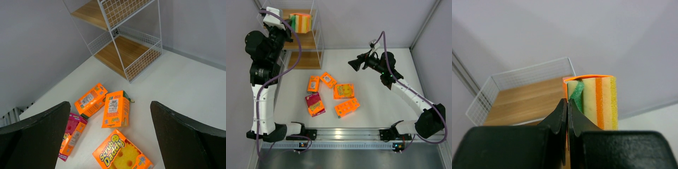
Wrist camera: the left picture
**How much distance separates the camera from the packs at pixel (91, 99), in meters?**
Approximately 0.515 m.

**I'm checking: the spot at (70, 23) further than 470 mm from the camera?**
Yep.

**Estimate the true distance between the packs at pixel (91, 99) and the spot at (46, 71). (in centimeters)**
Approximately 36.9 cm.

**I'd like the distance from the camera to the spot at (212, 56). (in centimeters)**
Approximately 49.3 cm.

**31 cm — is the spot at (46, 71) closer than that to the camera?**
Nope.

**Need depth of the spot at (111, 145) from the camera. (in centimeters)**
Approximately 39.7 cm.

